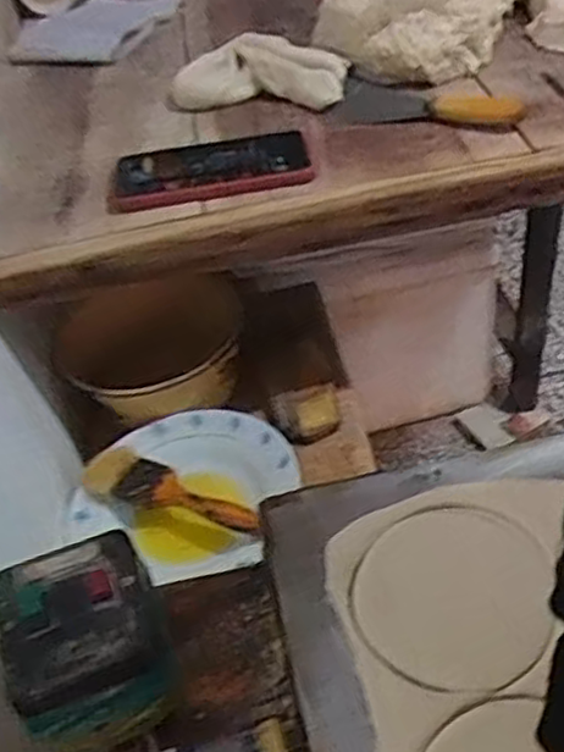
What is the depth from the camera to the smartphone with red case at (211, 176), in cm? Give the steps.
Edges: (111, 187), (310, 155)
True size across the view: about 17.2 cm
Size in pixels = sqrt((310 - 111)^2 + (187 - 155)^2) = 202 px
Focal length: about 800 px
Depth = focal length * true size / size in pixels = 800 * 17.2 / 202 = 68.1 cm
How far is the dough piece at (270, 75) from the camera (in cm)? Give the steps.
Edges: (177, 72), (347, 71)
True size across the view: about 16.4 cm
Size in pixels = sqrt((347 - 177)^2 + (72 - 71)^2) = 170 px
Depth = focal length * true size / size in pixels = 800 * 16.4 / 170 = 77.2 cm
